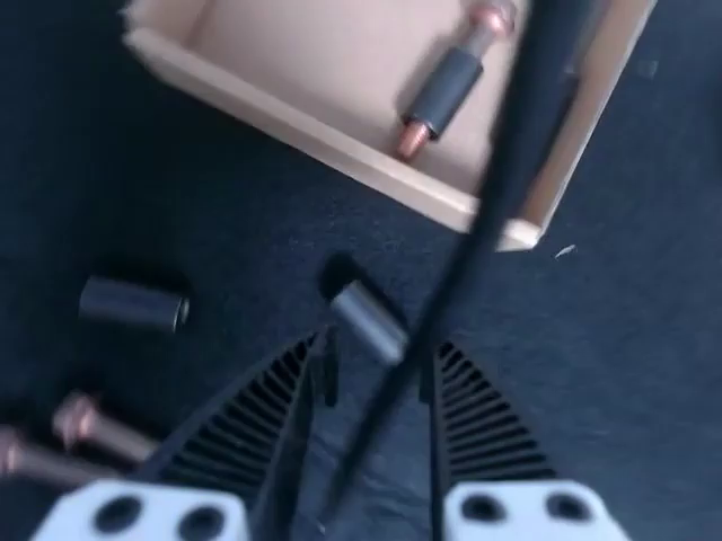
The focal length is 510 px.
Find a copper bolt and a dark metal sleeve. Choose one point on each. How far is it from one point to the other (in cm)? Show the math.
Copper bolt: at (79, 419), depth ≈ 20.9 cm
Dark metal sleeve: at (445, 90), depth ≈ 21.4 cm
Offset in the image plane ≈ 20.2 cm
Depth offset = 21.4 − 20.9 = 0.5 cm
Distance = √(offset in the image plane² + depth offset²) = √(20.2² + 0.5²) = 20.2 cm
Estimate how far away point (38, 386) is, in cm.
21.4
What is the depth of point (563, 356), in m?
0.229
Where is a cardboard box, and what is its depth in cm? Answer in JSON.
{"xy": [322, 73], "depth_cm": 23.1}
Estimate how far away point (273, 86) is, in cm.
22.8
